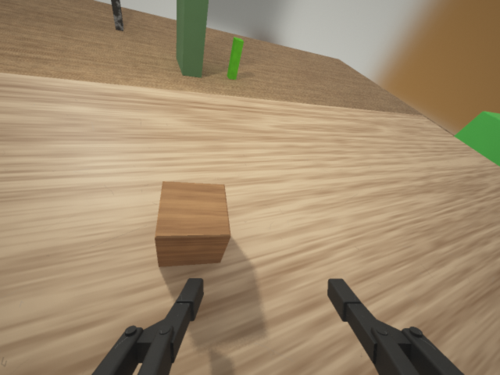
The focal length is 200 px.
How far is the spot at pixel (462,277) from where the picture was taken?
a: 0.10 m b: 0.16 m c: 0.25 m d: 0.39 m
c: 0.25 m
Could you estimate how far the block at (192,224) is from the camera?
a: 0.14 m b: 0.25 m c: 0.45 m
a: 0.14 m
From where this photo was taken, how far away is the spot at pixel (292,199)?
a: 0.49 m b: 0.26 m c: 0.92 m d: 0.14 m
b: 0.26 m
